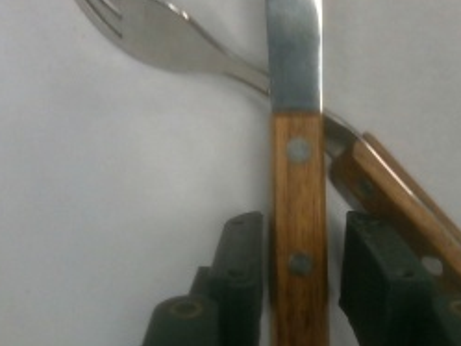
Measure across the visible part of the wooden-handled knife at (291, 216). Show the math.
Physical span ≈ 1.1 cm
Edges: (272, 216), (324, 216)
Span in the image = 324 - 272 = 52 px
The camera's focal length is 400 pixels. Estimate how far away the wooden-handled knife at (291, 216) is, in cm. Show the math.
Distance = focal length · physical span / span in the image = 400 · 1.1 / 52 = 8.5 cm
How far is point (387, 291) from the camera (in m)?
0.07
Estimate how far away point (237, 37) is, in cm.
11.3
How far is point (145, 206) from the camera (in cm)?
11.1
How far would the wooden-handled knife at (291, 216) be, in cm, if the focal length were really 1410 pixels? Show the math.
Distance = focal length · physical span / span in the image = 1410 · 1.1 / 52 = 29.8 cm
